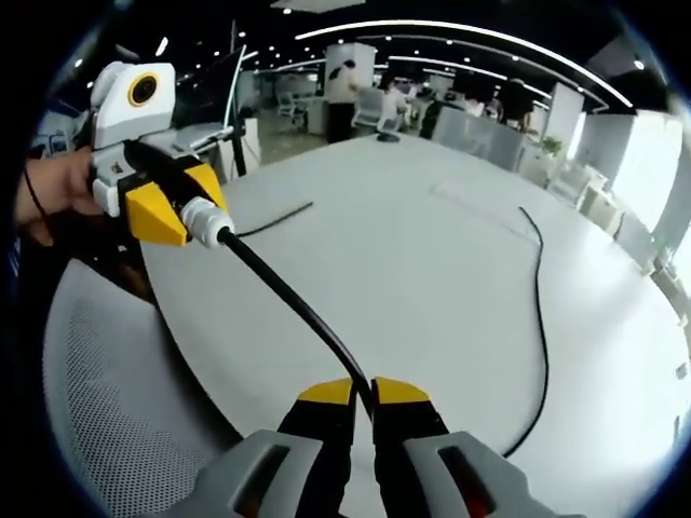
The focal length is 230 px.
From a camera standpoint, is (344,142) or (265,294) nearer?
(265,294)

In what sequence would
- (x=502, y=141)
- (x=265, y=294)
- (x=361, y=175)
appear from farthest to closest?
1. (x=502, y=141)
2. (x=361, y=175)
3. (x=265, y=294)

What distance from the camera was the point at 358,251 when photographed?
343mm

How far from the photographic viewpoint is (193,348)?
21.1 cm

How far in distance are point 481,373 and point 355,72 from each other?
372.1cm

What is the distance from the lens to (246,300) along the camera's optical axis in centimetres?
26.8

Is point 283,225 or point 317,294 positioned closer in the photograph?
point 317,294

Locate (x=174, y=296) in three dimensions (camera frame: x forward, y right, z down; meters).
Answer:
(0.259, -0.270, 0.042)

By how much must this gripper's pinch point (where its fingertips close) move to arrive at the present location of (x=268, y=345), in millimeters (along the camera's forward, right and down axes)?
(102, -100, 24)

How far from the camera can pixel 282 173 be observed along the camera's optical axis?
0.563m

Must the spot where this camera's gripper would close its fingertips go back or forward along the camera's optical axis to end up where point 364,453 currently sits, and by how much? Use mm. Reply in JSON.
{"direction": "forward", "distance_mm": 28}

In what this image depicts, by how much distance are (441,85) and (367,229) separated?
14.869 feet

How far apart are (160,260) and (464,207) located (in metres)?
0.651

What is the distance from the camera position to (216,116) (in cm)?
42.8

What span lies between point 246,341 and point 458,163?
869 millimetres

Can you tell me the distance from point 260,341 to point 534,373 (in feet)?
1.106

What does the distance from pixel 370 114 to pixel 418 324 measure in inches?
118.43

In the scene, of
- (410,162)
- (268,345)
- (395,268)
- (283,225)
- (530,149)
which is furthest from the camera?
(530,149)

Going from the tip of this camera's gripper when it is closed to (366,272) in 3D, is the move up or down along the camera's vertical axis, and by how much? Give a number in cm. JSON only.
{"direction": "up", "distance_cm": 5.6}

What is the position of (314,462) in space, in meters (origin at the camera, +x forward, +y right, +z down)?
(0.045, -0.011, 0.053)

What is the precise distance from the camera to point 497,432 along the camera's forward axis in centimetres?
15.6

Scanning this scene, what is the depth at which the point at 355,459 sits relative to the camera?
0.490 feet

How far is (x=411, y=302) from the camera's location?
279 mm

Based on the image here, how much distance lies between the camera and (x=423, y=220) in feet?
1.365

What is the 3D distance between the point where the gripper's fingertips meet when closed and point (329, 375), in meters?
0.100

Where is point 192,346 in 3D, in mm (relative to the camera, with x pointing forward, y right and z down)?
(212, -196, 95)

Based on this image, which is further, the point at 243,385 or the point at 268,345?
the point at 268,345
